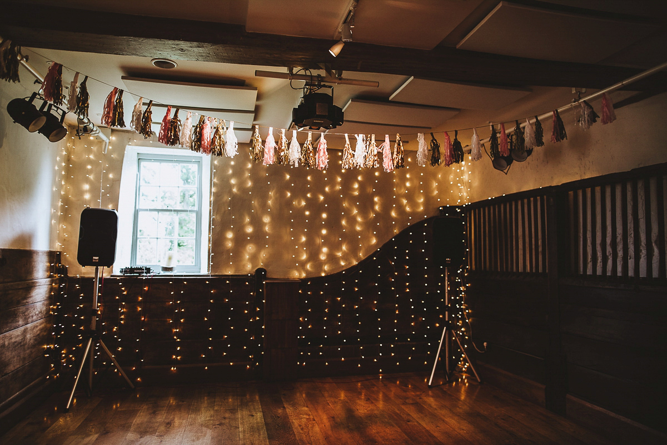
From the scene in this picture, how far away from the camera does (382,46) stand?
2.67 m

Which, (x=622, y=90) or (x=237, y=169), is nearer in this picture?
(x=622, y=90)

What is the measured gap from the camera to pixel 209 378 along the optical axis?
4543 millimetres

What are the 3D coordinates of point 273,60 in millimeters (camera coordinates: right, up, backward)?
(-407, 1100, -2762)

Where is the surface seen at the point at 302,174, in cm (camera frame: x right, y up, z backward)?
(-40, 62, -527)

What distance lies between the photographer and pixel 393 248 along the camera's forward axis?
530 cm

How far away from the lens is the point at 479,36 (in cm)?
255

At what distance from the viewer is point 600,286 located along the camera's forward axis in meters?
3.35

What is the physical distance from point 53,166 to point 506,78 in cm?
439

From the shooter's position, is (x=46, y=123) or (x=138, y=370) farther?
(x=138, y=370)

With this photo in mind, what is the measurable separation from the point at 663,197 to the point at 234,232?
4.20 m

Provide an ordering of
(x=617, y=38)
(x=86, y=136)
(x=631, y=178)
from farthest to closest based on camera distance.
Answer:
(x=86, y=136) → (x=631, y=178) → (x=617, y=38)

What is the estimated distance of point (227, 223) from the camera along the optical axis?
196 inches

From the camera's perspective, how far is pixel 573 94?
3537mm

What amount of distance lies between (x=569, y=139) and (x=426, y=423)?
303 cm

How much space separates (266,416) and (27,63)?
3344 millimetres

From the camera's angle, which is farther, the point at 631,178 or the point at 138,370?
the point at 138,370

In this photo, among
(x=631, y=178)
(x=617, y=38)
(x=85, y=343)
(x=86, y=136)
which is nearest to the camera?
(x=617, y=38)

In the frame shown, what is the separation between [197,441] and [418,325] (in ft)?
10.0

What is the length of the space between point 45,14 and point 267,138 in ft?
6.15

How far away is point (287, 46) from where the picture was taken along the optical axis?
2.60 m

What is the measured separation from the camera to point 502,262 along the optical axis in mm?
4629

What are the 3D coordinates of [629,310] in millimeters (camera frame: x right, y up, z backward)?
(2259, -668, -3096)
